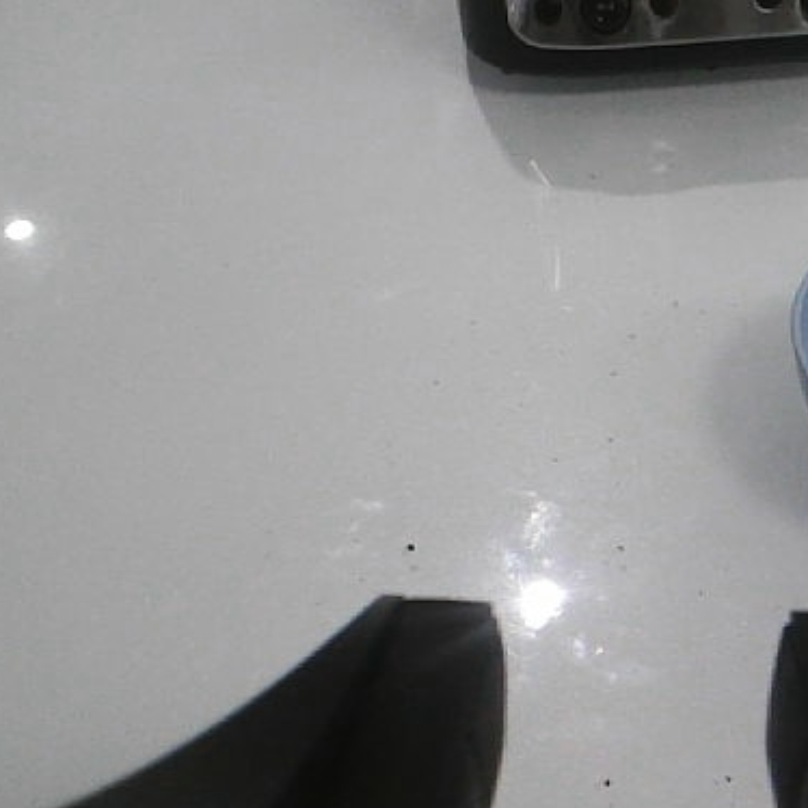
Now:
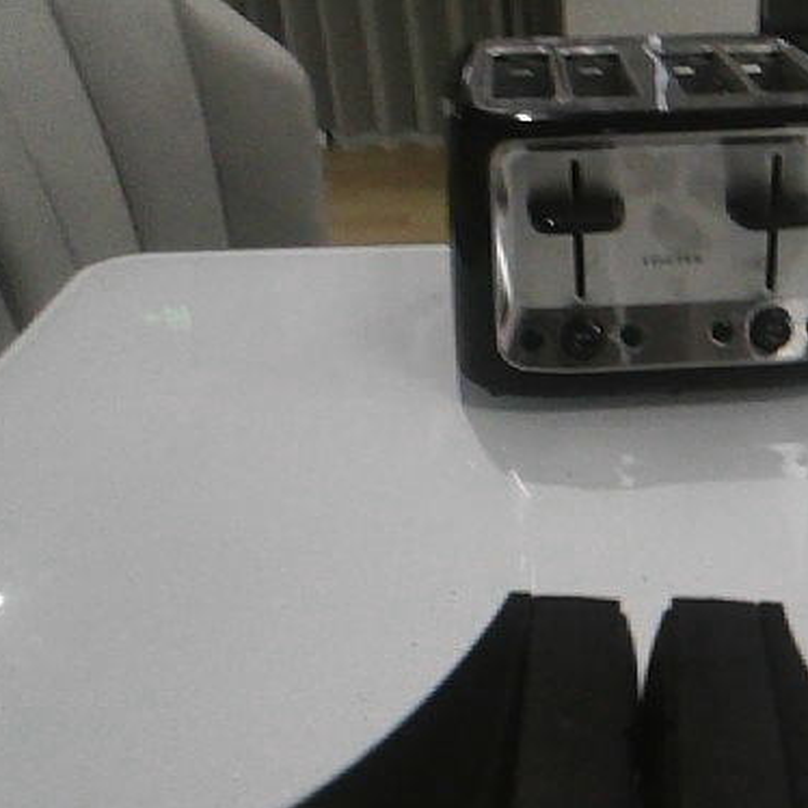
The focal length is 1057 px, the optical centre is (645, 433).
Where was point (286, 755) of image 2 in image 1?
[321, 500]
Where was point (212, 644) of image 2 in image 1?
[233, 379]
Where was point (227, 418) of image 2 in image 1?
[216, 106]
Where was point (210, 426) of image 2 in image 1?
[198, 118]
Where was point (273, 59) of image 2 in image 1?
out of view
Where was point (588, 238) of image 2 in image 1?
out of view
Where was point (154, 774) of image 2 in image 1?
[192, 521]
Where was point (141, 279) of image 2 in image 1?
out of view
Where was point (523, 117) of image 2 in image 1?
out of view
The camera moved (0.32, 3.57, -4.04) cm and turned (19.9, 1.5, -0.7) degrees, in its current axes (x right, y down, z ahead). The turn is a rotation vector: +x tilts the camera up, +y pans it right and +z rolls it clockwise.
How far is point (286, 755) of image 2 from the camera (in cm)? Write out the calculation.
In image 1: (321, 500)
Lens distortion: small
Corrected for the turn = (321, 500) rotated by (-19.9, -1.5, 0.7) degrees = (257, 891)
Parallax in y = 891 - 755 = 136 px
Pixels from centre = 891 - 433 = 458 px
Depth = (focal length * move down - pixels from centre * move ahead) / parallax = (1057 * 3.57 - 458 * (-4.04)) / 136 = (3773.49 - (-1850.32)) / 136 = 5623.81 / 136 = 41.4 cm
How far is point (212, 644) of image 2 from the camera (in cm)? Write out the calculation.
In image 1: (233, 379)
Lens distortion: small
Corrected for the turn = (233, 379) rotated by (-19.9, -1.5, 0.7) degrees = (180, 752)
Parallax in y = 752 - 644 = 108 px
Pixels from centre = 752 - 433 = 319 px
Depth = (focal length * move down - pixels from centre * move ahead) / parallax = (1057 * 3.57 - 319 * (-4.04)) / 108 = (3773.49 - (-1288.76)) / 108 = 5062.25 / 108 = 46.9 cm
